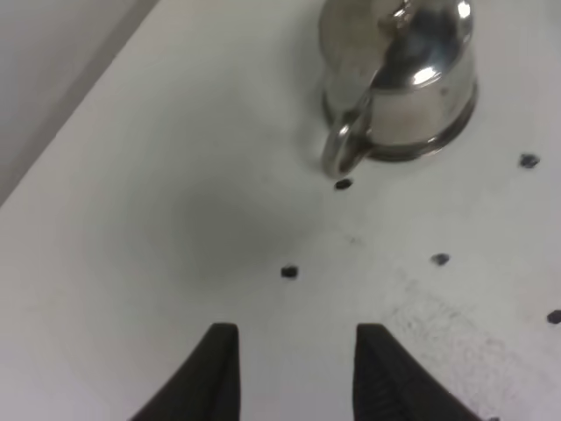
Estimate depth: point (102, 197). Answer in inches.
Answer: Depth: 15.0 inches.
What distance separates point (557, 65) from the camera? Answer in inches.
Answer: 12.7 inches or so.
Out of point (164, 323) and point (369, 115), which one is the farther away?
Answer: I think point (164, 323).
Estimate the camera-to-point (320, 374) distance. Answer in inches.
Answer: Around 12.7 inches.
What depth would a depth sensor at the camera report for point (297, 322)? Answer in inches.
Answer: 13.1 inches or so.
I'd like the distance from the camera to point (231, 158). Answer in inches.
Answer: Around 14.3 inches.
